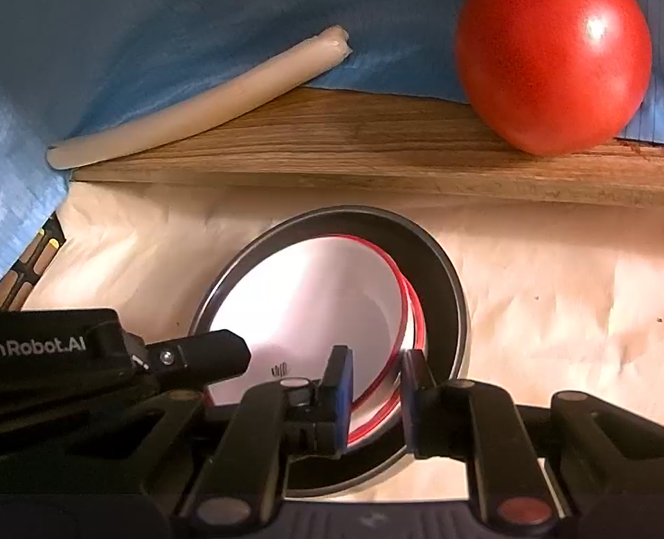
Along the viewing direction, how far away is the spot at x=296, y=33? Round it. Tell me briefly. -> 0.25m.
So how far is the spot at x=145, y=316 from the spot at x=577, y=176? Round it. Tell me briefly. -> ~0.27m
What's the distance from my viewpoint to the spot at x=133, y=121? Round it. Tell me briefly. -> Its depth is about 0.29m.
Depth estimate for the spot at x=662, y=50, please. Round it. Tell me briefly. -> That's 0.16m.
